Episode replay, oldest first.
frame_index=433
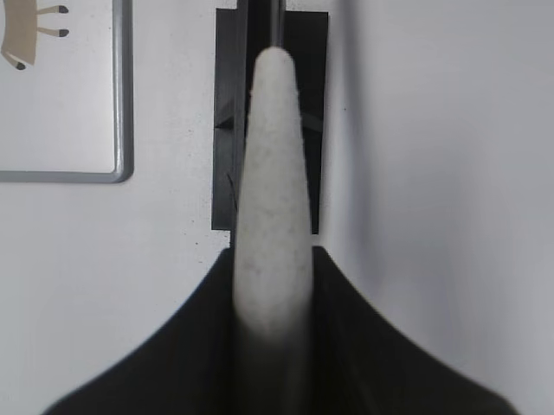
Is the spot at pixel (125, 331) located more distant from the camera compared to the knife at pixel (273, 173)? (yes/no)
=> yes
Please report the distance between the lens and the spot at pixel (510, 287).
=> approximately 319 mm
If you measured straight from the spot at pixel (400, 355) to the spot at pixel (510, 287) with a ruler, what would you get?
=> approximately 296 mm
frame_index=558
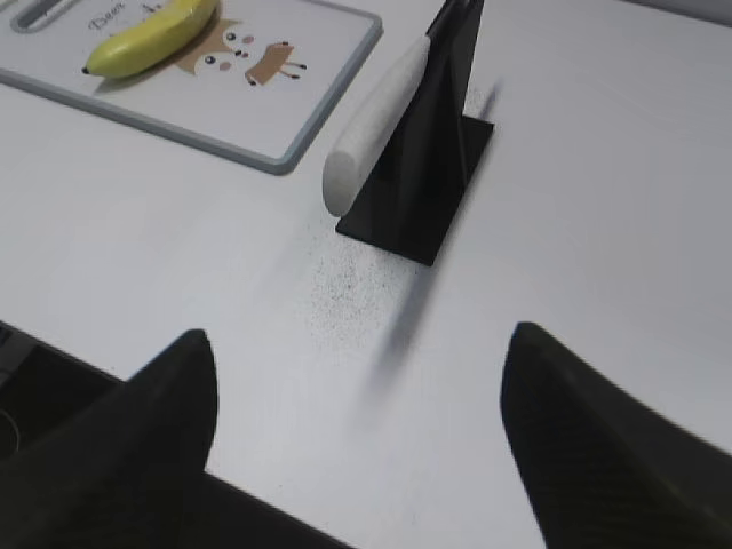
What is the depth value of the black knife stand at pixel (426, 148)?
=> approximately 390 mm
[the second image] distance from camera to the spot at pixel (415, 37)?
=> approximately 558 mm
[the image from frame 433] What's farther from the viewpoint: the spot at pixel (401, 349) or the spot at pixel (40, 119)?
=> the spot at pixel (40, 119)
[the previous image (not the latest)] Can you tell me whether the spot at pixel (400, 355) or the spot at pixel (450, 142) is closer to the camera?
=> the spot at pixel (400, 355)
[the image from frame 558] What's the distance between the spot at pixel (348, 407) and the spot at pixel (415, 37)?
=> approximately 378 mm
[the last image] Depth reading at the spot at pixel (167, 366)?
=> approximately 98 mm
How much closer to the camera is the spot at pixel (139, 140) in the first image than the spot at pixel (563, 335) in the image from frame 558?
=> 66 mm
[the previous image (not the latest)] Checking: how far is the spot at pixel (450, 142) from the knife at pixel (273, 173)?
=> approximately 247 mm
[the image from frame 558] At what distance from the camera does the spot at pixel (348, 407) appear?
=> approximately 351 mm
